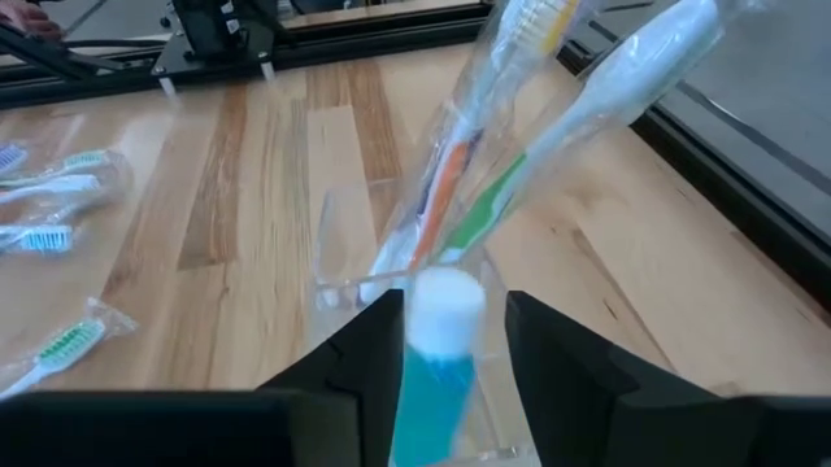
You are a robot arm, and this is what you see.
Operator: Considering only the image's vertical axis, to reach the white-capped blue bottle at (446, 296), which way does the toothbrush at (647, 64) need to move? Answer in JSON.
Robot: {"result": "down"}
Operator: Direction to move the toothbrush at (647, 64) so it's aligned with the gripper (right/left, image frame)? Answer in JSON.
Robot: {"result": "left"}
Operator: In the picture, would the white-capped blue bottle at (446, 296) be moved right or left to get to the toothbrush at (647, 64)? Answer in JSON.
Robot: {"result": "right"}
